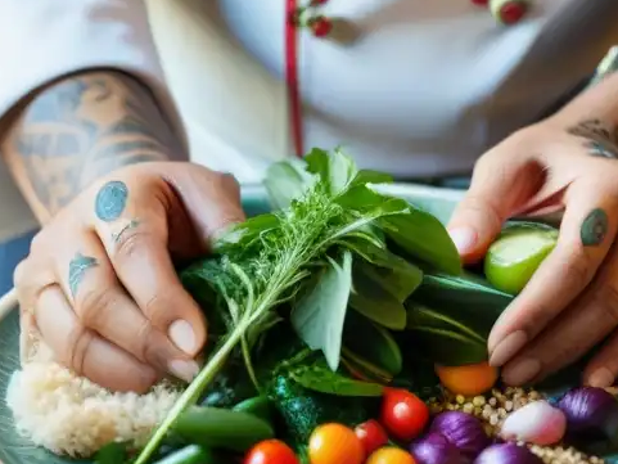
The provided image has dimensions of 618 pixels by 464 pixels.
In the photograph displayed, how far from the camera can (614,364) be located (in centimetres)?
105

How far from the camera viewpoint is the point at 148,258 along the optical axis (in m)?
1.02

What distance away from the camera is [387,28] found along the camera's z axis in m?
1.37

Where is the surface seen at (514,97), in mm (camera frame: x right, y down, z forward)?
(193, -126, 1409)

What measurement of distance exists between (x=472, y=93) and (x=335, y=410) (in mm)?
498

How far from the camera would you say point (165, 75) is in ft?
4.54

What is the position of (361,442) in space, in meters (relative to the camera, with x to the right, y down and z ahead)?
(0.03, 0.13, 0.94)

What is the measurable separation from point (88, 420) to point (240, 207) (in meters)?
0.23

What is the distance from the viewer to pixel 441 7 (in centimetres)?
136

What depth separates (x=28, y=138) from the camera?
1.25 m

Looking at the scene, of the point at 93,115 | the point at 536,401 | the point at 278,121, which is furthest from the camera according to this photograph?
the point at 278,121

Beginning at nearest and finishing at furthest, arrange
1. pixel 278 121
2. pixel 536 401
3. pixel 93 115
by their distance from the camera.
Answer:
pixel 536 401 → pixel 93 115 → pixel 278 121

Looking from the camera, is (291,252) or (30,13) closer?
(291,252)

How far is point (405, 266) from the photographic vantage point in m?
1.03

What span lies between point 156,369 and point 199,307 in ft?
0.17

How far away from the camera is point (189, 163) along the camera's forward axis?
3.71 feet

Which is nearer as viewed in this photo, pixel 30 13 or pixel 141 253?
pixel 141 253

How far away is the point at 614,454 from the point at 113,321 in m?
0.34

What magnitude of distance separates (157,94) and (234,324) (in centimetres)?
34

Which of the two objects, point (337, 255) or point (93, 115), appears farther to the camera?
point (93, 115)

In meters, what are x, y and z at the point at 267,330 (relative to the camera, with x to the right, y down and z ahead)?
(-0.03, 0.07, 1.04)

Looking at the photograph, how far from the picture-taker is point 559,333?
41.5 inches

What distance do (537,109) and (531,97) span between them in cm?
2
